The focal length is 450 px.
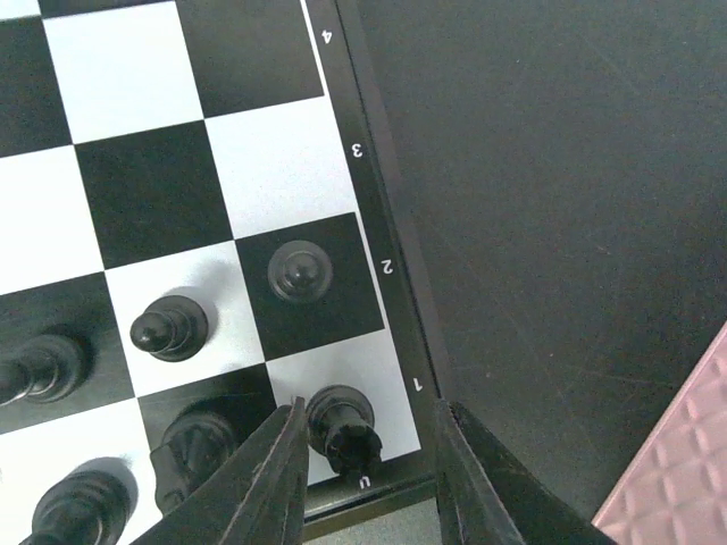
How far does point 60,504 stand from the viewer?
9.5 cm

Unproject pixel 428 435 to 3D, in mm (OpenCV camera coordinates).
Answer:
(18, 42, 116)

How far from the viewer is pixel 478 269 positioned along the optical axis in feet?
0.446

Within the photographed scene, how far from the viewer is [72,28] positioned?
0.353 feet

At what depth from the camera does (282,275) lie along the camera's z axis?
0.347ft

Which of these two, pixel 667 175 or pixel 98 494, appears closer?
pixel 98 494

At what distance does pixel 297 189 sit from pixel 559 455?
0.113m

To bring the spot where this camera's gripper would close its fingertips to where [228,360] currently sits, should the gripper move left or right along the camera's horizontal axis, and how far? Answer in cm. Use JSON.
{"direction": "left", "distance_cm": 3.5}

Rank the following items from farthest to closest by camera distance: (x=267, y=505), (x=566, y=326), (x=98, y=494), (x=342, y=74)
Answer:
(x=566, y=326) > (x=342, y=74) > (x=98, y=494) > (x=267, y=505)

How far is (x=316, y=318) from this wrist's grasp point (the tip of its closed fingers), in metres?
0.031

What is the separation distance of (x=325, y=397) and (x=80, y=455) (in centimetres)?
5.9

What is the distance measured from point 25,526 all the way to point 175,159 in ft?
0.301

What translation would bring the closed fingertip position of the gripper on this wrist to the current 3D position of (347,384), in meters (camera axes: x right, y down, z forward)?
(-0.006, -0.005, 0.017)

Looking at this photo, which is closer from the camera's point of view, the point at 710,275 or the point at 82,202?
the point at 82,202

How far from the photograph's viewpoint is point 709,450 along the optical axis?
123 millimetres

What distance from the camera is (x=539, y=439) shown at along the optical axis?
13.6 cm

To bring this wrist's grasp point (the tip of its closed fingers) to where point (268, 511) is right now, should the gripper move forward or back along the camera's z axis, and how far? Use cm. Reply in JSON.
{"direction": "back", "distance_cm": 2.9}

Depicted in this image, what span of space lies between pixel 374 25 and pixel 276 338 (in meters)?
0.098

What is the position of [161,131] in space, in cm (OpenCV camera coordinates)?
(-4.9, -3.5, 10.9)

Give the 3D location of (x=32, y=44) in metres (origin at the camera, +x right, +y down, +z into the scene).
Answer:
(-0.079, -0.055, 0.106)

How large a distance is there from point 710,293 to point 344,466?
0.458 ft

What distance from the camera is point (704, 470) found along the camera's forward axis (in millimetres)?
121

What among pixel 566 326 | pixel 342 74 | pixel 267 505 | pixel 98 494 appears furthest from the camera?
pixel 566 326

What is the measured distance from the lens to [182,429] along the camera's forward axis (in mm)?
100

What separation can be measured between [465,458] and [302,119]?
8.8 cm

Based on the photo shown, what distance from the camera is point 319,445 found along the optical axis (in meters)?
0.105
